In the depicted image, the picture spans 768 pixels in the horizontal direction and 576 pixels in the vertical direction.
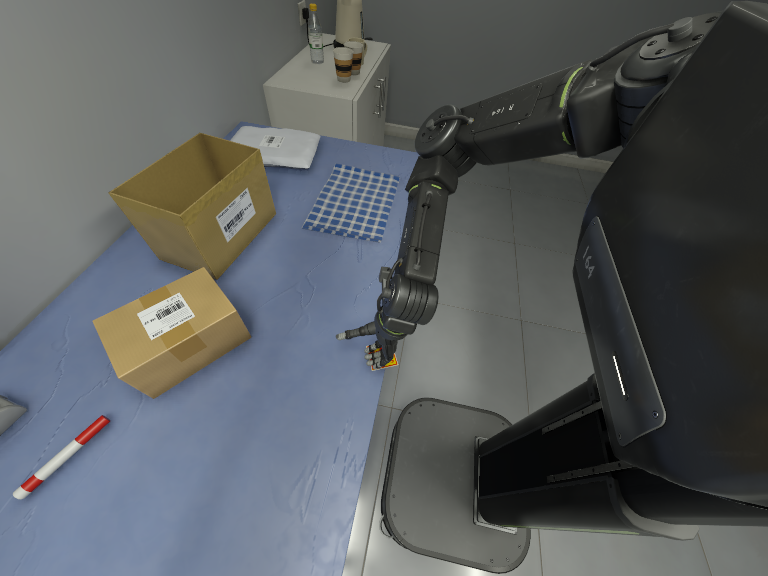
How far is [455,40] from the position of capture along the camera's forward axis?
215.0cm

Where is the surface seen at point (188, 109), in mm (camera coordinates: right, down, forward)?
(-615, -561, 967)

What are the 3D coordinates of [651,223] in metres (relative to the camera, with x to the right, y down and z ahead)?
(0.196, -0.047, 0.226)

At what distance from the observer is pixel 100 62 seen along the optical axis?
0.696 metres

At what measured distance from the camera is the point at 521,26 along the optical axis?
2.026 metres

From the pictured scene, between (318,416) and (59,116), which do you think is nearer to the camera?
(318,416)

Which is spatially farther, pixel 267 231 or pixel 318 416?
pixel 267 231

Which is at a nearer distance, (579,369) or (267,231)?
(267,231)

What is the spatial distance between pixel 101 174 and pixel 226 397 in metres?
0.640

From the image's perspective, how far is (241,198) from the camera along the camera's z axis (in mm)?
742

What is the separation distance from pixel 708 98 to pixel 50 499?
2.965 feet

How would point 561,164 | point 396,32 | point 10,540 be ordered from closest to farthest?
point 10,540 < point 396,32 < point 561,164

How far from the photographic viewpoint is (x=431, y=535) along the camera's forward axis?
2.929 feet

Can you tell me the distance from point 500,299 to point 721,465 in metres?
1.665

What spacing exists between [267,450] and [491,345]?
1264 millimetres

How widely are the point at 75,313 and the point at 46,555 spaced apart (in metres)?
0.442

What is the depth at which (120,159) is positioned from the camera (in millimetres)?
787

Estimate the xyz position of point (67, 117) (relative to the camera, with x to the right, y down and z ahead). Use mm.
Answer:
(-675, -363, 656)

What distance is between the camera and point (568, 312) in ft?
5.641

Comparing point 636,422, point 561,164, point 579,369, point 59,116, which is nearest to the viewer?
point 636,422

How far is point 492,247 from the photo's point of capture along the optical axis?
6.519 ft

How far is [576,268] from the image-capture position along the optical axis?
338 mm

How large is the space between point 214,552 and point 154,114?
1.036 m
